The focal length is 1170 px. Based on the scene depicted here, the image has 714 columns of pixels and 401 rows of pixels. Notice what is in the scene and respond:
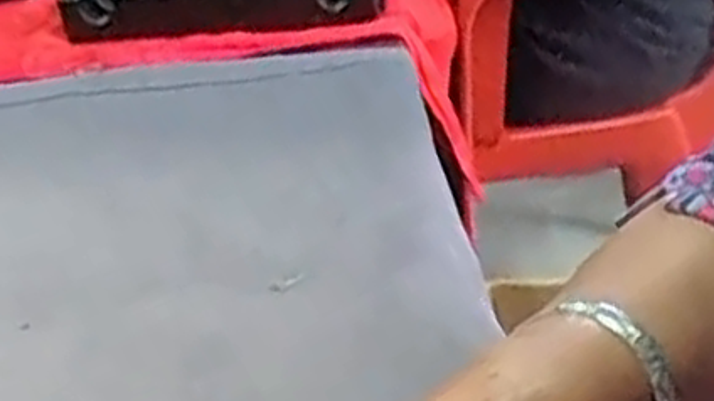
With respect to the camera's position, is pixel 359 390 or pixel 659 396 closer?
pixel 659 396

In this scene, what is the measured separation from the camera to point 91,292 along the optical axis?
0.491 meters

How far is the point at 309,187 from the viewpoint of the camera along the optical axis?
54.4 centimetres

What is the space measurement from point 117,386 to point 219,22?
371 millimetres

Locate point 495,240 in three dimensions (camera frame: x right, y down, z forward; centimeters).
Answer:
(18.0, 5.1, 150.7)

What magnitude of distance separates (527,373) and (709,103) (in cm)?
97.3

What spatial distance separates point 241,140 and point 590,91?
1.742 ft

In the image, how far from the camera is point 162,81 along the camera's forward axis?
0.678m

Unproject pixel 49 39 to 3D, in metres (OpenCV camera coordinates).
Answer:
(-0.190, -0.098, 0.749)

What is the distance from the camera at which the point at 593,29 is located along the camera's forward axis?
1.008 m

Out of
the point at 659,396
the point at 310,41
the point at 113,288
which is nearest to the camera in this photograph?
the point at 659,396

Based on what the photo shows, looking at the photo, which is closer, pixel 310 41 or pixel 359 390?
pixel 359 390

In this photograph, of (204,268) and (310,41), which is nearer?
(204,268)

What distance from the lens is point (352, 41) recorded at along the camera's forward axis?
0.712 metres

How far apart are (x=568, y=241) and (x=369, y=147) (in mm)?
985

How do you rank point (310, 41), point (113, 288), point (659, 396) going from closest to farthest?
point (659, 396) → point (113, 288) → point (310, 41)

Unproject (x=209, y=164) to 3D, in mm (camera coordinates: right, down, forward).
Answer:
(-71, -17, 574)

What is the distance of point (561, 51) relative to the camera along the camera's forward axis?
1.006m

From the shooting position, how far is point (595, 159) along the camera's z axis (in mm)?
1109

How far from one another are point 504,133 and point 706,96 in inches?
10.17

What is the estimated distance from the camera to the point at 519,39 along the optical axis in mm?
978

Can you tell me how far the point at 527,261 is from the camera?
1.523m

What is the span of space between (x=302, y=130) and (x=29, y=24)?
0.872 ft
